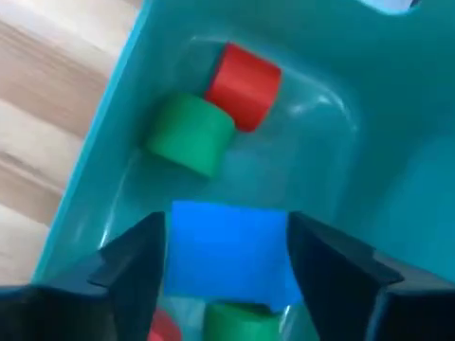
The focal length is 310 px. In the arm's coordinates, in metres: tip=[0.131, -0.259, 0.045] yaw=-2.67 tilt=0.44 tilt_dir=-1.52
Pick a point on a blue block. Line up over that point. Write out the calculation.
Blue block: at (228, 249)
Going straight down, the gripper lands at: (230, 223)
Gap right in the image ~ -0.002 m
Gap up in the image ~ -0.008 m
Image right, in the arm's axes = (cos(yaw), sin(yaw)) = (cos(-2.67), sin(-2.67)) = (-0.891, -0.454)
Image up, in the arm's axes = (-sin(yaw), cos(yaw)) = (0.454, -0.891)
Move = gap right * image right + gap up * image up = -0.002 * (-0.891, -0.454) + (-0.008) * (0.454, -0.891) = (-0.002, 0.008) m
New position = tip + move = (0.131, -0.259) + (-0.002, 0.008) = (0.129, -0.251) m
Distance to move = sqrt((-0.002)**2 + 0.008**2) = 0.008 m
Lined up already (within 0.02 m)? 0.008 < 0.02, so yes
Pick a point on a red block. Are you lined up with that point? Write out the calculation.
Red block: at (245, 81)
Going straight down, the gripper lands at: (230, 223)
Gap right in the image ~ 0.017 m
Gap up in the image ~ 0.063 m
Image right, in the arm's axes = (cos(yaw), sin(yaw)) = (cos(-2.67), sin(-2.67)) = (-0.891, -0.454)
Image up, in the arm's axes = (-sin(yaw), cos(yaw)) = (0.454, -0.891)
Move = gap right * image right + gap up * image up = 0.017 * (-0.891, -0.454) + 0.063 * (0.454, -0.891) = (0.013, -0.064) m
New position = tip + move = (0.131, -0.259) + (0.013, -0.064) = (0.144, -0.323) m
Distance to move = sqrt(0.013**2 + (-0.064)**2) = 0.065 m
Lined up (within 0.02 m)? 0.065 >= 0.02, so no
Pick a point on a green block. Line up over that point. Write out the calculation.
Green block: at (191, 132)
Going straight down, the gripper lands at: (230, 223)
Gap right in the image ~ -0.009 m
Gap up in the image ~ 0.037 m
Image right, in the arm's axes = (cos(yaw), sin(yaw)) = (cos(-2.67), sin(-2.67)) = (-0.891, -0.454)
Image up, in the arm's axes = (-sin(yaw), cos(yaw)) = (0.454, -0.891)
Move = gap right * image right + gap up * image up = -0.009 * (-0.891, -0.454) + 0.037 * (0.454, -0.891) = (0.025, -0.029) m
New position = tip + move = (0.131, -0.259) + (0.025, -0.029) = (0.156, -0.288) m
Distance to move = sqrt(0.025**2 + (-0.029)**2) = 0.038 m
Lined up already (within 0.02 m)? 0.038 >= 0.02, so no
